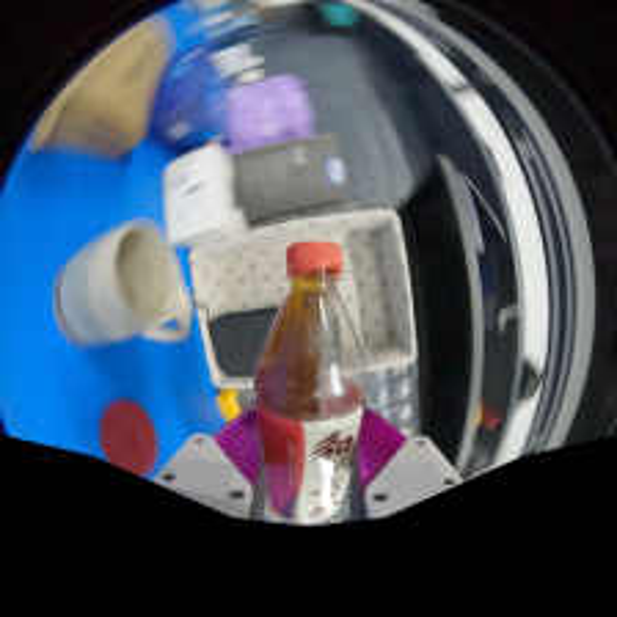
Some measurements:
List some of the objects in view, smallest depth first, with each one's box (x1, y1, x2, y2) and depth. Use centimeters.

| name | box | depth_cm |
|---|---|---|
| white box | [163, 143, 237, 245] | 29.6 |
| black rectangular object | [209, 308, 278, 377] | 36.9 |
| black rectangular object | [234, 135, 350, 223] | 37.6 |

